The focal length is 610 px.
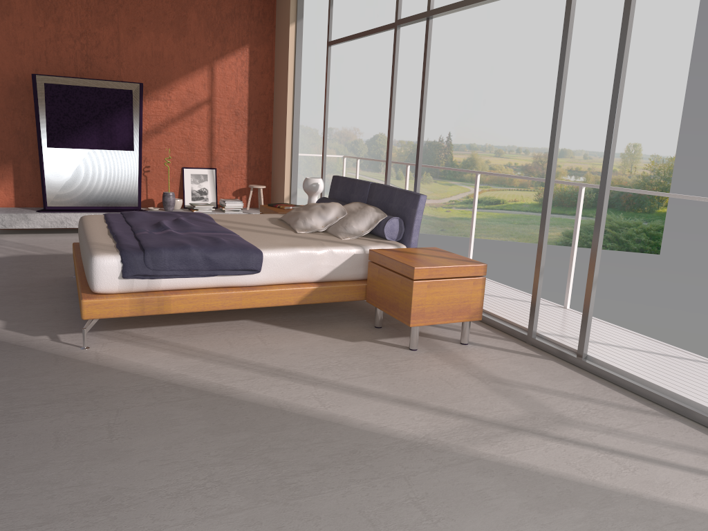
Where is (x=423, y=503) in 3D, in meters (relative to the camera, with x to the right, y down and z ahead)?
(0.26, 0.90, 2.30)

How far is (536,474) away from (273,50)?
7339mm

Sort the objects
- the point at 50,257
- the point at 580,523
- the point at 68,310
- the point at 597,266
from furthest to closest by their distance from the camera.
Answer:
the point at 50,257 → the point at 68,310 → the point at 597,266 → the point at 580,523

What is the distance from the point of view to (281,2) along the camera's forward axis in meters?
8.21

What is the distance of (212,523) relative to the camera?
6.95 ft

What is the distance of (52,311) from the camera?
14.4 feet

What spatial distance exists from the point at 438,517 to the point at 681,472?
117 centimetres

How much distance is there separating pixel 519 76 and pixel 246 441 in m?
22.9

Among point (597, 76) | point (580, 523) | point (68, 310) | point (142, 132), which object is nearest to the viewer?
point (580, 523)

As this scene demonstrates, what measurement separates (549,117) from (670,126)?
4231 mm

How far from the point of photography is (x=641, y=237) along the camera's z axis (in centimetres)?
2314

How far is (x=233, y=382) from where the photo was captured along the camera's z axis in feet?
10.9

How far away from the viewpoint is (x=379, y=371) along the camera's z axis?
141 inches

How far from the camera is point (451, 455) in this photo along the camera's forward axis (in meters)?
2.67

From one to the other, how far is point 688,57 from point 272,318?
22577 millimetres

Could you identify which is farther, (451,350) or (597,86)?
(597,86)

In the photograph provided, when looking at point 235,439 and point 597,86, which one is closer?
point 235,439

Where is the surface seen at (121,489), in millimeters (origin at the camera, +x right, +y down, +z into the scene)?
(-869, 835, 2290)

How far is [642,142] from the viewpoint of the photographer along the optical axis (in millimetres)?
22549

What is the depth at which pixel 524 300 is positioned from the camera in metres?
5.15

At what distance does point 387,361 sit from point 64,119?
18.0 feet

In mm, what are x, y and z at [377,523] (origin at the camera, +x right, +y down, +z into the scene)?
(84, 912, 2172)

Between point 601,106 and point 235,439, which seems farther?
point 601,106
